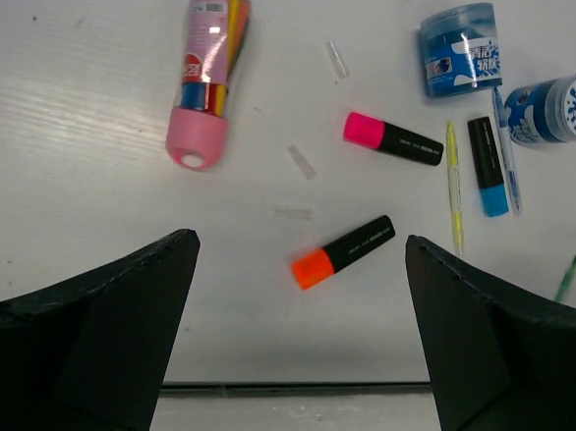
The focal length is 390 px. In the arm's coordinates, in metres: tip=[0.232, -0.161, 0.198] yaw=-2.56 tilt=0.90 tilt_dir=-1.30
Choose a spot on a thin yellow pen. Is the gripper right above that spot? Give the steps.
Thin yellow pen: pixel (450, 138)
Spot straight below the gripper: (226, 208)
Gap right in the image: about 0.222 m
Gap up in the image: about 0.068 m
Image right, in the arm's axes = (cos(yaw), sin(yaw)) = (cos(-2.56), sin(-2.56)) = (-0.836, -0.549)
Image up, in the arm's axes = (-sin(yaw), cos(yaw)) = (0.549, -0.836)
Move = gap right * image right + gap up * image up = 0.222 * (-0.836, -0.549) + 0.068 * (0.549, -0.836) = (-0.148, -0.179) m
New position = tip + move = (0.232, -0.161) + (-0.148, -0.179) = (0.084, -0.340) m
Distance to move = sqrt((-0.148)^2 + (-0.179)^2) = 0.232 m
Lined up (within 0.02 m)? 0.232 >= 0.02, so no
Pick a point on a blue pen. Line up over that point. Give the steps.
Blue pen: pixel (498, 106)
Spot straight below the gripper: (226, 208)
Gap right in the image: about 0.281 m
Gap up in the image: about 0.106 m
Image right, in the arm's axes = (cos(yaw), sin(yaw)) = (cos(-2.56), sin(-2.56)) = (-0.836, -0.549)
Image up, in the arm's axes = (-sin(yaw), cos(yaw)) = (0.549, -0.836)
Move = gap right * image right + gap up * image up = 0.281 * (-0.836, -0.549) + 0.106 * (0.549, -0.836) = (-0.177, -0.243) m
New position = tip + move = (0.232, -0.161) + (-0.177, -0.243) = (0.055, -0.404) m
Distance to move = sqrt((-0.177)^2 + (-0.243)^2) = 0.301 m
Lined up before the move (within 0.02 m)? 0.301 >= 0.02, so no
